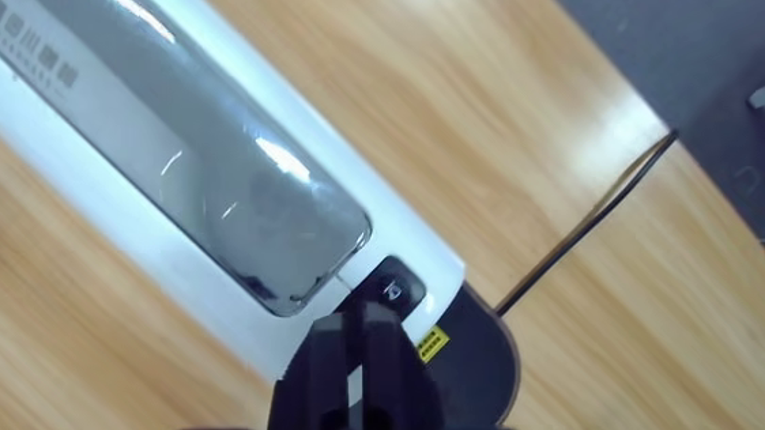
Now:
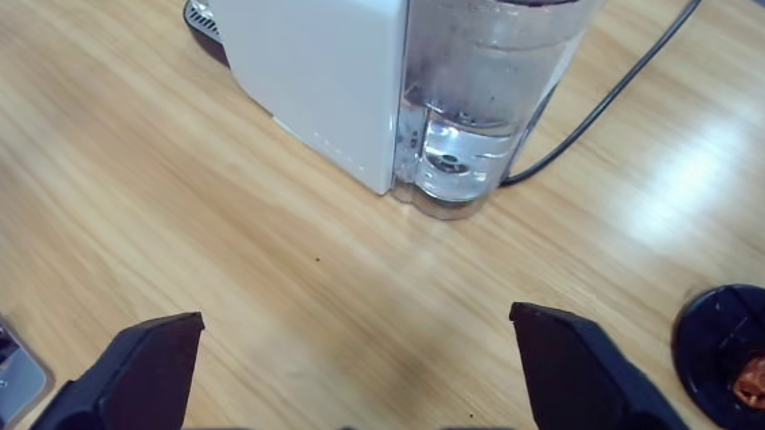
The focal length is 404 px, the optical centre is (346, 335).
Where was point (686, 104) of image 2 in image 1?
[583, 299]
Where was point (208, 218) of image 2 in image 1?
[140, 394]
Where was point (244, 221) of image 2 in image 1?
[174, 398]
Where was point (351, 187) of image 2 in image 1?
hidden
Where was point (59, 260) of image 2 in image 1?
out of view
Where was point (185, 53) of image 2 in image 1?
hidden
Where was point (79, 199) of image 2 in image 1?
[4, 365]
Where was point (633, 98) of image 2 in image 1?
[538, 290]
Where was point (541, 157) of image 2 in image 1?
hidden
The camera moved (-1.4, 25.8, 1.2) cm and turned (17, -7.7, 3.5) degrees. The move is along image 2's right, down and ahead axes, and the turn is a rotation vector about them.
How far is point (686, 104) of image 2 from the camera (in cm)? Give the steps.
Same point in image 1: (583, 299)
Lens distortion: too large to triangulate
Depth by eye ≈ 33.8 cm
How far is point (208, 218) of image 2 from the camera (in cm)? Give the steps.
Same point in image 1: (140, 394)
Lens distortion: small
Corrected for the turn = (140, 394) rotated by (-17, 7.7, -3.5) degrees = (197, 530)
Disparity in y = 530 - 218 = 312 px
Pixels from centre = 530 - 335 = 195 px
Depth = (focal length · move down - pixels from centre · move ahead) / disparity = (404 · 25.8 - 195 · 1.2) / 312 = (10423.2 - 234) / 312 = 10189.2 / 312 = 32.7 cm
